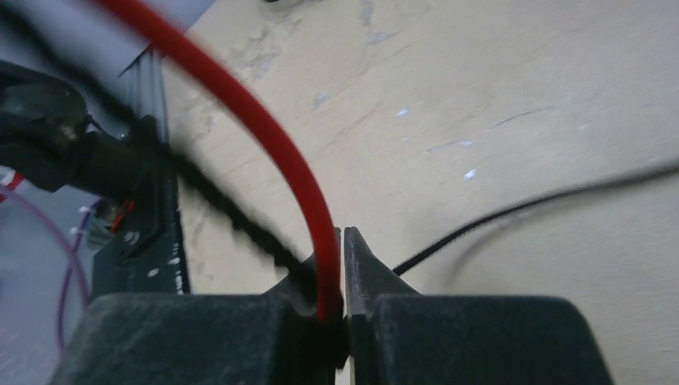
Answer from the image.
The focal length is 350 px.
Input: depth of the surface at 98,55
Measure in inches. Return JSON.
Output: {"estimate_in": 21.8}
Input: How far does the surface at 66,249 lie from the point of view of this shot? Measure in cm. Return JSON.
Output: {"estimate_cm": 43.7}
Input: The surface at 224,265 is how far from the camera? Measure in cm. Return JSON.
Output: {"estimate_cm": 28.4}
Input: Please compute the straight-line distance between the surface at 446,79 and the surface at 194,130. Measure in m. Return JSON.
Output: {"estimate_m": 0.288}
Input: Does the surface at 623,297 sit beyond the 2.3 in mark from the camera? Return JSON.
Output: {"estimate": true}
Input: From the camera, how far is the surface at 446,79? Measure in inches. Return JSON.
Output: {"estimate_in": 9.3}
